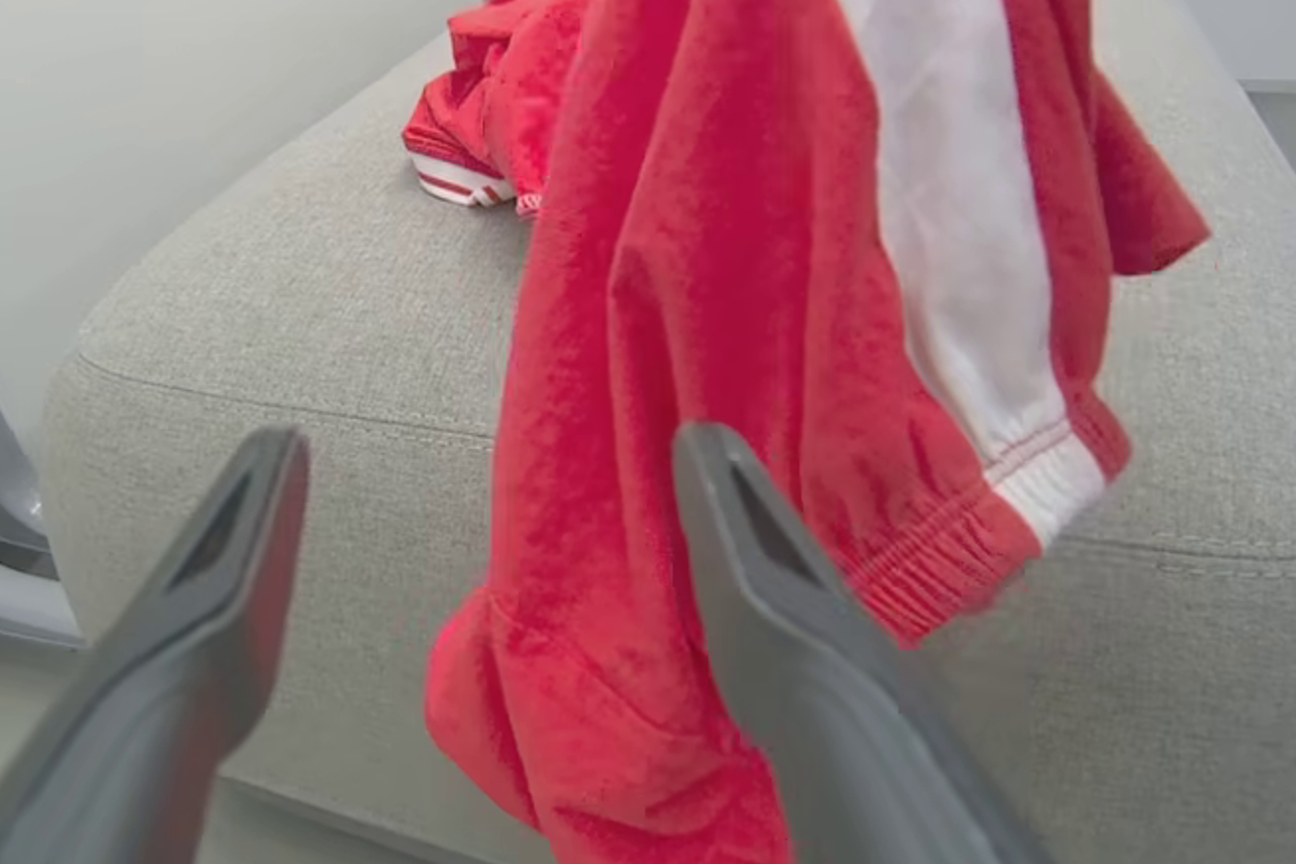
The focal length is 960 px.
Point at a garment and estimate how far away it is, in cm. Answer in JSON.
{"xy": [865, 188], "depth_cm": 15.9}
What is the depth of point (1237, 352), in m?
0.30
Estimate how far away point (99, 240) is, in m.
0.79
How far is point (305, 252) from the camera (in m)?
0.42
